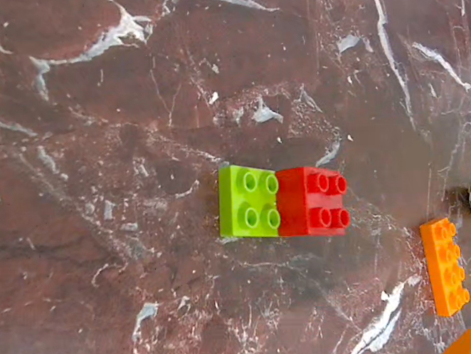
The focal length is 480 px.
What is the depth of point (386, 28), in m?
0.389
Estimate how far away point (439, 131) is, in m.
0.424
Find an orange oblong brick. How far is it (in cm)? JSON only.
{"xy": [440, 231], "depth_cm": 36.3}
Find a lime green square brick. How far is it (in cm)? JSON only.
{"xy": [250, 216], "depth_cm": 23.2}
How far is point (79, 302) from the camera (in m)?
0.179
